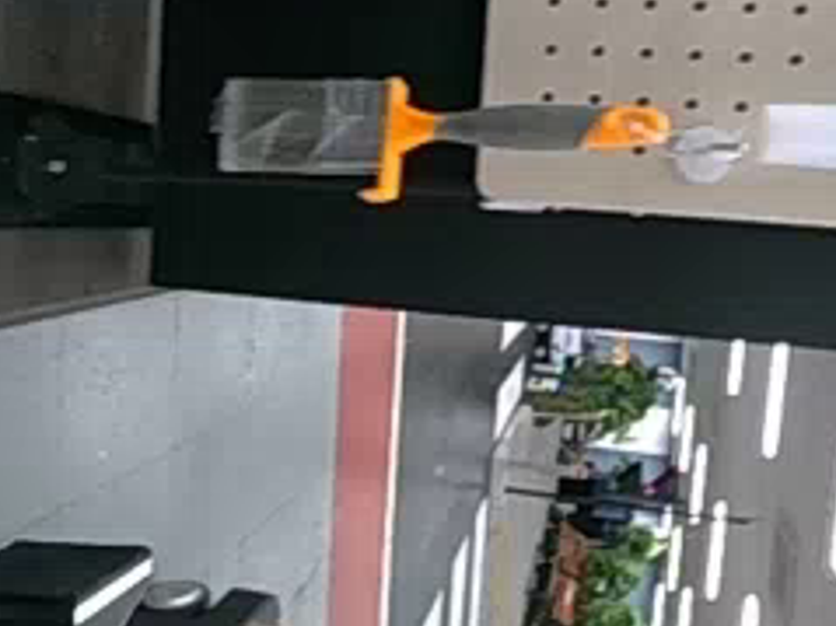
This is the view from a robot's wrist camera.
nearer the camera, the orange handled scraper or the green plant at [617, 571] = orange handled scraper
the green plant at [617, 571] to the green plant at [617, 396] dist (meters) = 1.129
